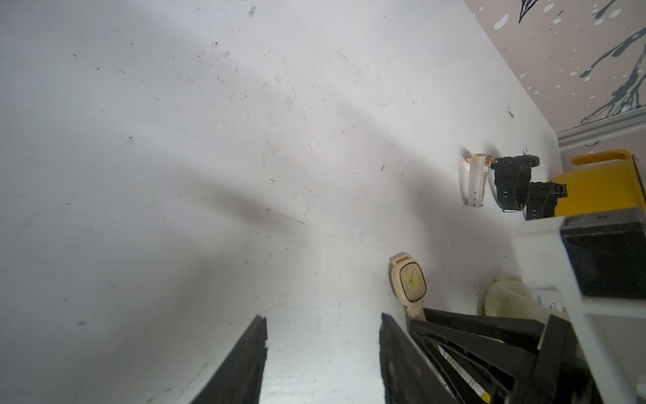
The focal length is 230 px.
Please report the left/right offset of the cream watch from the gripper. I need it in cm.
right by 7.4
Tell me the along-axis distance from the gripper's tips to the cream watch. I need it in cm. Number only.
7.8
